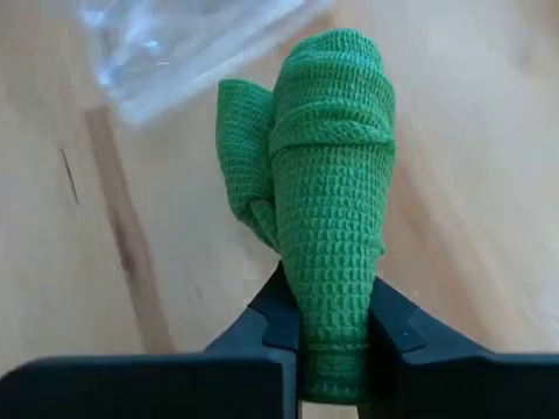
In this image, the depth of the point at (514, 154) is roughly 6.3 in.
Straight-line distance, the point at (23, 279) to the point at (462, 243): 6.4 in.
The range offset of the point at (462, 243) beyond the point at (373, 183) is 2.5 in.
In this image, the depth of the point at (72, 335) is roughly 5.0 in.
